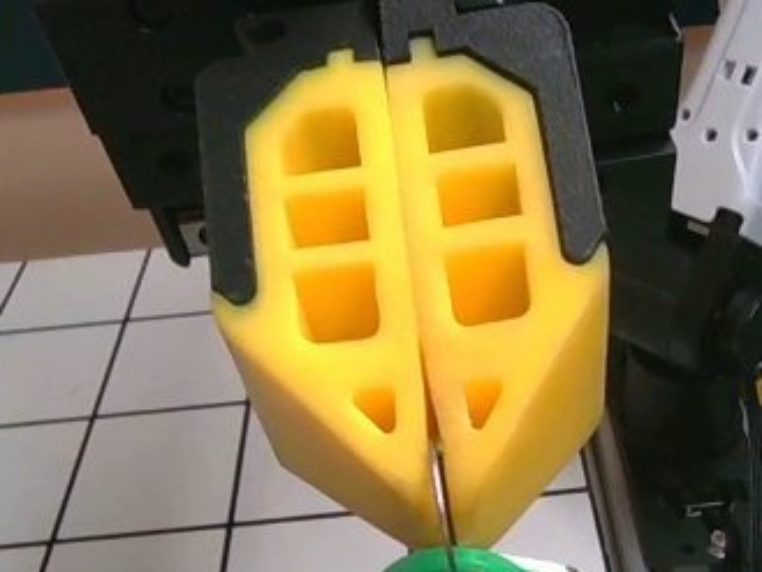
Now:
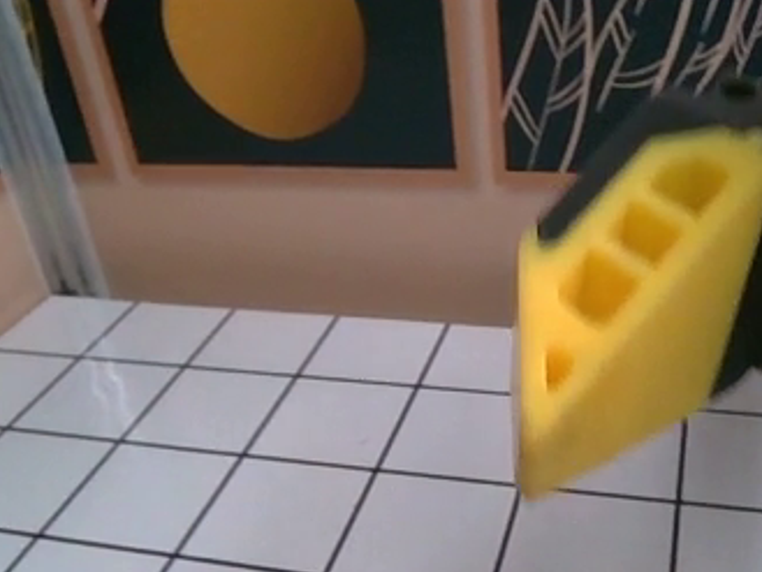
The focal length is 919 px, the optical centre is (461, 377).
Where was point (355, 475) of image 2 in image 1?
[71, 428]
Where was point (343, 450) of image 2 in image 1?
[53, 404]
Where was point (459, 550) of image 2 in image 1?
[199, 480]
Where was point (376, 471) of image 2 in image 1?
[93, 418]
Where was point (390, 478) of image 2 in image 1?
[109, 422]
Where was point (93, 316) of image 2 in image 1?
out of view
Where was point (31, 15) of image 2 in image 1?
out of view
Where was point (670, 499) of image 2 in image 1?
hidden
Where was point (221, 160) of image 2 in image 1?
out of view
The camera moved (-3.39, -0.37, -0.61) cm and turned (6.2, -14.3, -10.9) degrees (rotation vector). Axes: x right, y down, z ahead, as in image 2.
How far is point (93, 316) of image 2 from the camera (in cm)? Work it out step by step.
Match in image 1: out of view, so can't triangulate
Depth ≈ 83.6 cm
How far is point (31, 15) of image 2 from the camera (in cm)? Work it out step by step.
Match in image 1: out of view, so can't triangulate
Depth ≈ 79.3 cm
